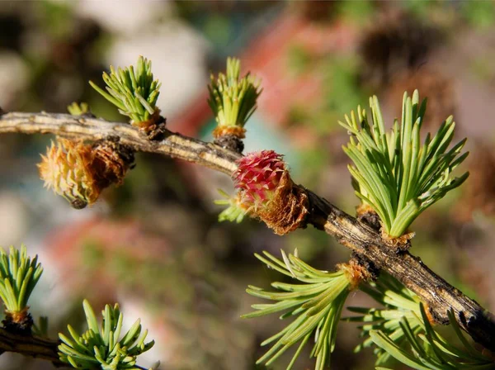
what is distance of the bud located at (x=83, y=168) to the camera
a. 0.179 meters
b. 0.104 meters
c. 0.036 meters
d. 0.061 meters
b. 0.104 meters

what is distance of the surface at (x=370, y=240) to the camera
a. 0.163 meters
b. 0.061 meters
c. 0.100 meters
c. 0.100 meters

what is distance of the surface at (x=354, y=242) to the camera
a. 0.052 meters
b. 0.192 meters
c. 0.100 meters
c. 0.100 meters

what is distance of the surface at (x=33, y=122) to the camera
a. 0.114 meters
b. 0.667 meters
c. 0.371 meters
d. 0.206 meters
a. 0.114 meters

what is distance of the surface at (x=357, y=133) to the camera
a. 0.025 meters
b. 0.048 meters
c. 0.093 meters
c. 0.093 meters

